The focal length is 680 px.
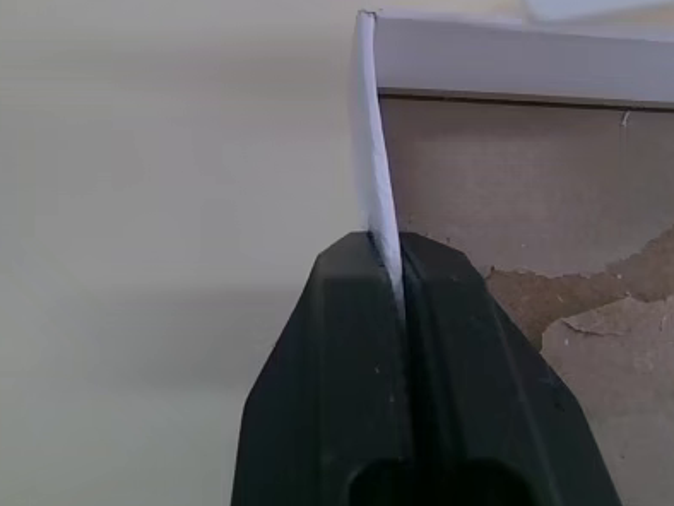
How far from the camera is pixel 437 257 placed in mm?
81

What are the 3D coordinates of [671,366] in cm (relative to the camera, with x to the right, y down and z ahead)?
(5.2, 1.8, 10.7)

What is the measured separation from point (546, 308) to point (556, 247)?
0.011 metres

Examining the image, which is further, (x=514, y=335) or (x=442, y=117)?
(x=442, y=117)

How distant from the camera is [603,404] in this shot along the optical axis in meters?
0.104

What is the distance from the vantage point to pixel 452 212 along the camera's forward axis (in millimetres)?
111

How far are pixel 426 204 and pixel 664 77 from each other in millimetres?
50

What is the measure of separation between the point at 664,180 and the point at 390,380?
0.273 ft

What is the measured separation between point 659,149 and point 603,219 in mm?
20

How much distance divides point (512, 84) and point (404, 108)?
19 millimetres

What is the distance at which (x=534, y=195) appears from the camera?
116mm

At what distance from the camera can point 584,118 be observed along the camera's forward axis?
0.122 metres

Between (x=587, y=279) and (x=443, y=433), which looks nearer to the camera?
(x=443, y=433)

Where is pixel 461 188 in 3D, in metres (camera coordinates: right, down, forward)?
(0.021, -0.011, 0.113)

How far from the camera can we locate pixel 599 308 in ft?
0.360

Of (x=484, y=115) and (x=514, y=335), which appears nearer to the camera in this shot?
(x=514, y=335)

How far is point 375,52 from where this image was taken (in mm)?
108

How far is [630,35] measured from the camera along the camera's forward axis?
10.8 centimetres

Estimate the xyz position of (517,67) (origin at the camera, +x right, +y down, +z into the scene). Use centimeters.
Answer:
(3.0, -3.1, 11.2)

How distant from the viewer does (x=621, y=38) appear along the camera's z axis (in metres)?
0.107
